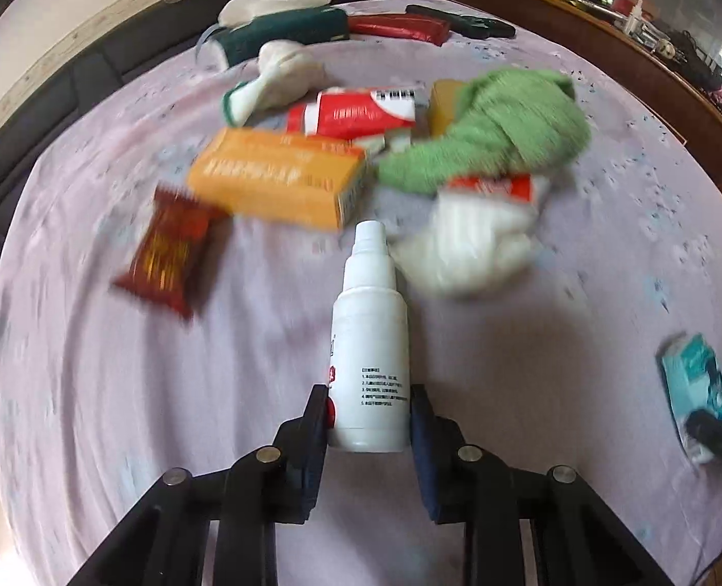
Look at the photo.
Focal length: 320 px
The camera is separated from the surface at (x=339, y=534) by 0.103 m.
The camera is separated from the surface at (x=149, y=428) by 0.123 m.
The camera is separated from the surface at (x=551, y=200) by 0.177 m.
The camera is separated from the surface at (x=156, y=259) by 0.134 m.
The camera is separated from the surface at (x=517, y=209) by 0.113 m.
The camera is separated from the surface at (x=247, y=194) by 0.164 m.
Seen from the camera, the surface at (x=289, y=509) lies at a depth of 0.062 m.
